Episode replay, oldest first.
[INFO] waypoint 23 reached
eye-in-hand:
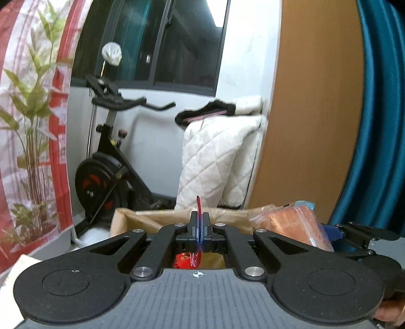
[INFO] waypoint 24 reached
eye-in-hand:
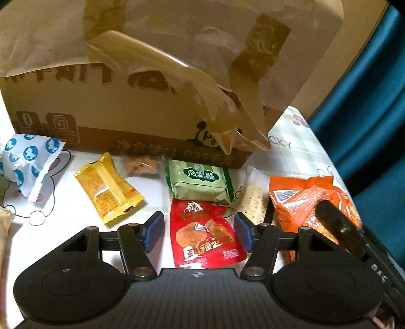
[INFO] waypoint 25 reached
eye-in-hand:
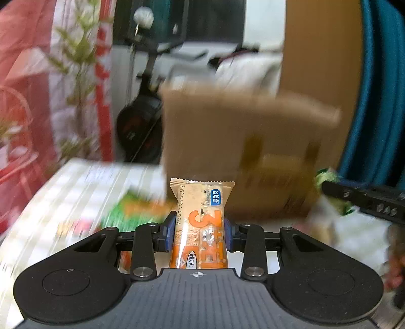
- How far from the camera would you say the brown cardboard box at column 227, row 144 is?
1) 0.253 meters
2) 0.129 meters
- 1)
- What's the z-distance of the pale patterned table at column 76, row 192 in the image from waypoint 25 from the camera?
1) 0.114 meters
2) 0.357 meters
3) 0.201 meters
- 2)
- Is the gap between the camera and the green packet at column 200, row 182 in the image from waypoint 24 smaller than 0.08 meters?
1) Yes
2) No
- 2)
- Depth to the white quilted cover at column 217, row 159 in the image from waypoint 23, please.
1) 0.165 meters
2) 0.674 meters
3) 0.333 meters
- 2)
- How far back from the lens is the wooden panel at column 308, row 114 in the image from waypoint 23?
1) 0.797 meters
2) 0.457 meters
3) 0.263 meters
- 2)
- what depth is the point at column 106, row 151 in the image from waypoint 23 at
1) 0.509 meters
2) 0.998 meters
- 2)
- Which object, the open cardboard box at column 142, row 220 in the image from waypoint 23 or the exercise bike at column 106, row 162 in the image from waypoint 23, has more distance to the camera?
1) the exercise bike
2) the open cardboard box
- 1)
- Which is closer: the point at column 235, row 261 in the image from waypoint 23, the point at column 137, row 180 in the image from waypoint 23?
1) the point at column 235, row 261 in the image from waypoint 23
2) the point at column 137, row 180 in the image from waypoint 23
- 1)
